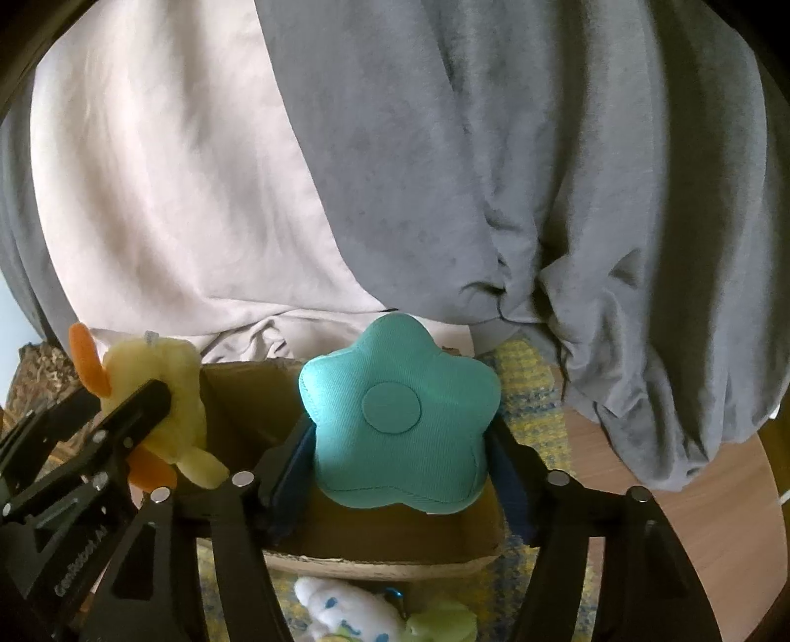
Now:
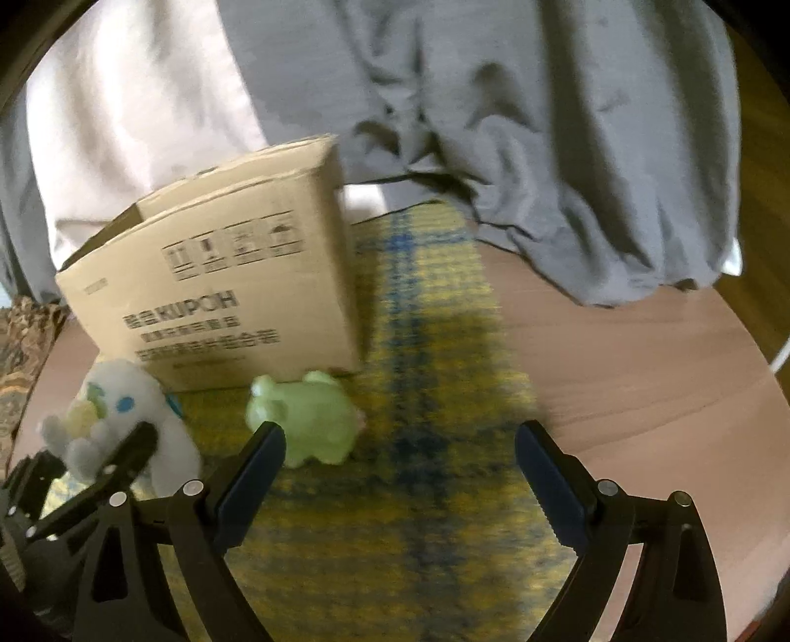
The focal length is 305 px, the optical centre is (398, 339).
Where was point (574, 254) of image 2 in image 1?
[649, 439]
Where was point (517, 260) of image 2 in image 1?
[596, 431]
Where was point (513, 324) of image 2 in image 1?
hidden
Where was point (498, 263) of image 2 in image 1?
[582, 438]
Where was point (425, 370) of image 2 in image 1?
[519, 570]
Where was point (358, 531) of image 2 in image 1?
out of view
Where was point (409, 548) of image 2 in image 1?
out of view
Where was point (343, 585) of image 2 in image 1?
out of view
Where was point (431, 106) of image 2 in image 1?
[559, 292]
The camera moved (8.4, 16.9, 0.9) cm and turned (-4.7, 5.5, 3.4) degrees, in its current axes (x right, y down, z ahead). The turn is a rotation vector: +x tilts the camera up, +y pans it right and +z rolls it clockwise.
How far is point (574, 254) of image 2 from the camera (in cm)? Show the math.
Match in image 1: (649, 439)
Lens distortion: too large to triangulate
Estimated depth ≈ 27.8 cm
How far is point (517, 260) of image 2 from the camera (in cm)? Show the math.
Match in image 1: (596, 431)
Lens distortion: too large to triangulate
Estimated depth ≈ 33.4 cm
